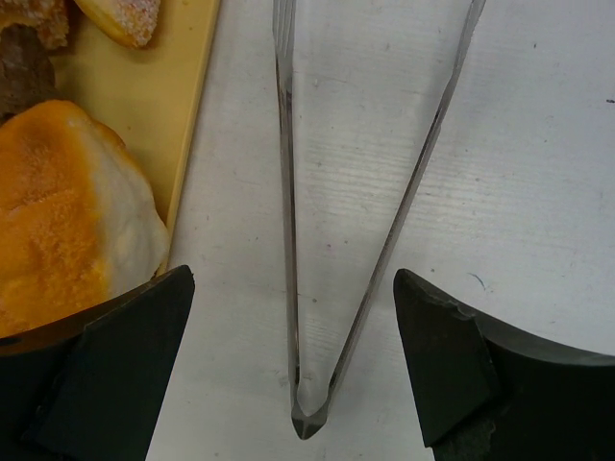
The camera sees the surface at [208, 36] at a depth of 23.0cm.
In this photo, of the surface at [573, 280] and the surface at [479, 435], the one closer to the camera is the surface at [479, 435].
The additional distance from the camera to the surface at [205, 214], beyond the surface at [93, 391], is 15.7cm.
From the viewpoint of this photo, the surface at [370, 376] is 23.0cm away.
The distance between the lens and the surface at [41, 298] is 15.9cm.
